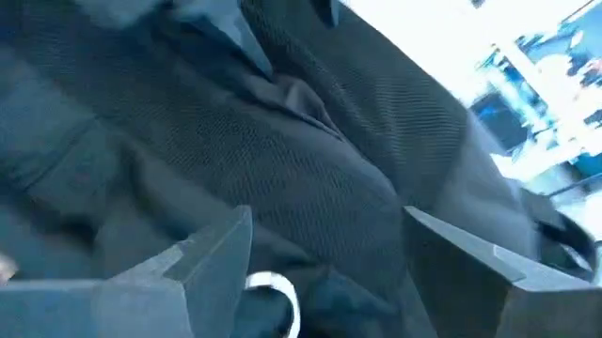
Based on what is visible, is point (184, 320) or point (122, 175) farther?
point (122, 175)

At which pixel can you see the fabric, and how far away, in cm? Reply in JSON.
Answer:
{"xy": [310, 189], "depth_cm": 18.2}

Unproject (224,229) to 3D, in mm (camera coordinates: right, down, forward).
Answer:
(-20, 16, 83)

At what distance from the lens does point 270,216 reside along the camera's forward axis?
0.178 metres

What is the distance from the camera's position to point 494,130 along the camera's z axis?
270.6 cm

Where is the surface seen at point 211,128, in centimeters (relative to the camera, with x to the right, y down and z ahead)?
(-5.5, -2.6, 19.0)

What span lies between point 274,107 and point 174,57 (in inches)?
2.89

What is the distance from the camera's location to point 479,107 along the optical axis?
2.783m

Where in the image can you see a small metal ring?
(277, 291)

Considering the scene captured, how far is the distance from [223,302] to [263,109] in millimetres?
136

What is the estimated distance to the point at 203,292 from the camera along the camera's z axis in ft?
0.211

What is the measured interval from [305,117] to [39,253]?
6.21 inches

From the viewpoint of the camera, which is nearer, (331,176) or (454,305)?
(454,305)

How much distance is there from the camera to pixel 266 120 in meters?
0.191

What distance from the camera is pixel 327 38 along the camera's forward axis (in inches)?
8.13

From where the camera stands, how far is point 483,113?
2.754 metres

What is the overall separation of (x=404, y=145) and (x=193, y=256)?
17.4 centimetres

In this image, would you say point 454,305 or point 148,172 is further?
point 148,172

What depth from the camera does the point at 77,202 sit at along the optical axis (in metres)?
0.168
